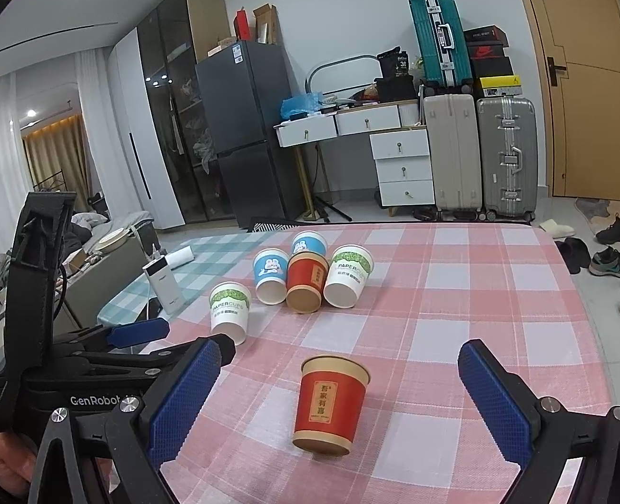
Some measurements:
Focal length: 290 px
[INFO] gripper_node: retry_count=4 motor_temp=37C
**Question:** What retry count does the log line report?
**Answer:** The log line reports a retry count of 4.

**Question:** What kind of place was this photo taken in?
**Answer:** It was taken indoors, in a furnished room that looks like part of a home.

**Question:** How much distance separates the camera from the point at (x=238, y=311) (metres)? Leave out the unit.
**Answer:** 0.44

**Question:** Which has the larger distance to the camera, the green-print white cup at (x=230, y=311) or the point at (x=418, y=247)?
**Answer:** point at (x=418, y=247)

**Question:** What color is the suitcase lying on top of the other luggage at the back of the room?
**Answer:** The suitcase on top is teal green.

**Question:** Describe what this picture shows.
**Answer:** A two-jawed gripper reaches over a table with several paper cups on it, in a room with a dark fridge, white drawers and stacked suitcases.

